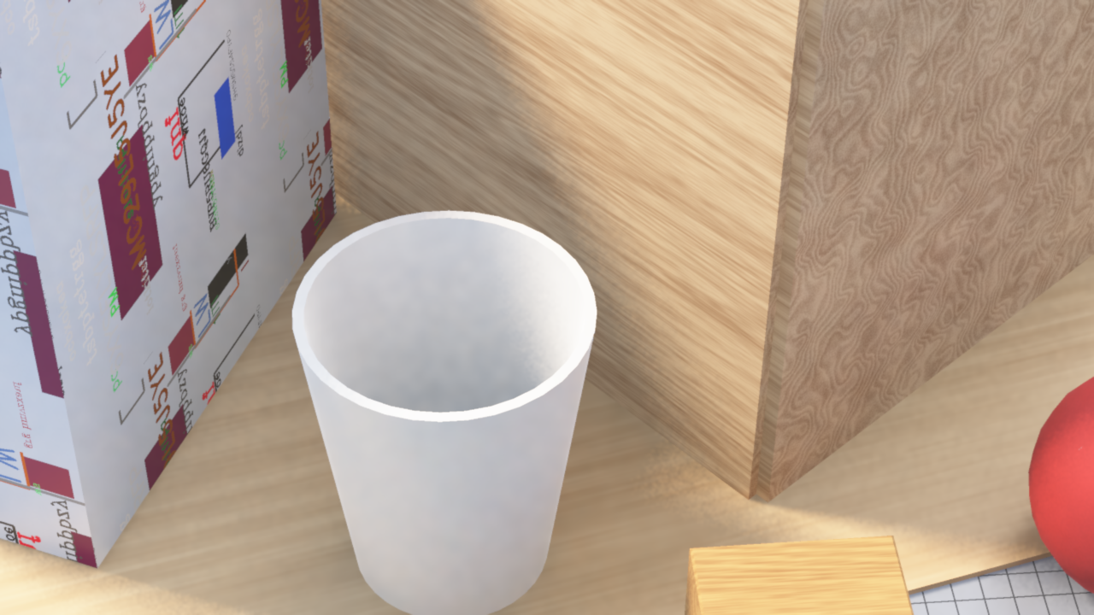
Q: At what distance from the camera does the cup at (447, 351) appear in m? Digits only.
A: 0.668
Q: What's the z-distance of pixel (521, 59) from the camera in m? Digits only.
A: 0.668
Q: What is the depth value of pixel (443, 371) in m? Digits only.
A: 0.672
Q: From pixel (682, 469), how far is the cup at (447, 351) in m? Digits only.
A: 0.086
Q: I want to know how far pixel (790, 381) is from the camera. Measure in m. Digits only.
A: 0.660
